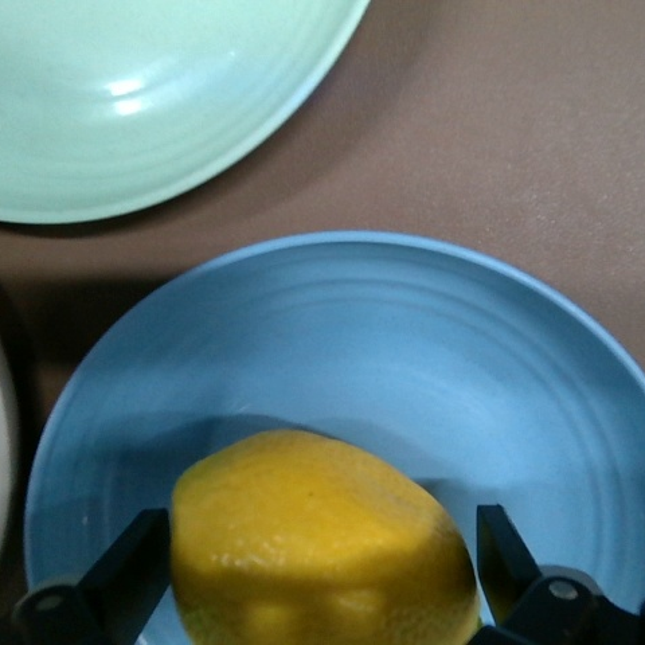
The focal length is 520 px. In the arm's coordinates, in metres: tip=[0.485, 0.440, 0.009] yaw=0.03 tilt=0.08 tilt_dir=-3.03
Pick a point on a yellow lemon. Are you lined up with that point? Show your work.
Yellow lemon: pixel (324, 539)
Spot straight below the gripper: (325, 513)
Gap right in the picture ≈ 0.007 m
Gap up in the picture ≈ 0.017 m, after correcting for the viewing angle (in raw pixels, the point is below the landing spot)
Picture right, in the arm's axes = (cos(yaw), sin(yaw)) = (cos(0.03), sin(0.03)) = (1.000, 0.030)
Picture up, in the arm's axes = (-sin(yaw), cos(yaw)) = (-0.030, 1.000)
Move = gap right * picture right + gap up * picture up = 0.007 * (1.000, 0.030) + 0.017 * (-0.030, 1.000) = (0.006, 0.017) m
Target = tip + move = (0.485, 0.440) + (0.006, 0.017) = (0.491, 0.457) m
Distance to move = sqrt(0.006^2 + 0.017^2) = 0.018 m
Lined up (within 0.02 m)? 0.018 < 0.02, so yes
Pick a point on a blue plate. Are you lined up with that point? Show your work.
Blue plate: pixel (464, 350)
Spot straight below the gripper: (325, 513)
Gap right in the picture ≈ 0.043 m
Gap up in the picture ≈ 0.053 m
Picture right, in the arm's axes = (cos(yaw), sin(yaw)) = (cos(0.03), sin(0.03)) = (1.000, 0.030)
Picture up, in the arm's axes = (-sin(yaw), cos(yaw)) = (-0.030, 1.000)
Move = gap right * picture right + gap up * picture up = 0.043 * (1.000, 0.030) + 0.053 * (-0.030, 1.000) = (0.041, 0.054) m
Target = tip + move = (0.485, 0.440) + (0.041, 0.054) = (0.526, 0.494) m
Distance to move = sqrt(0.041^2 + 0.054^2) = 0.068 m
Lined up (within 0.02 m)? 0.068 >= 0.02, so no
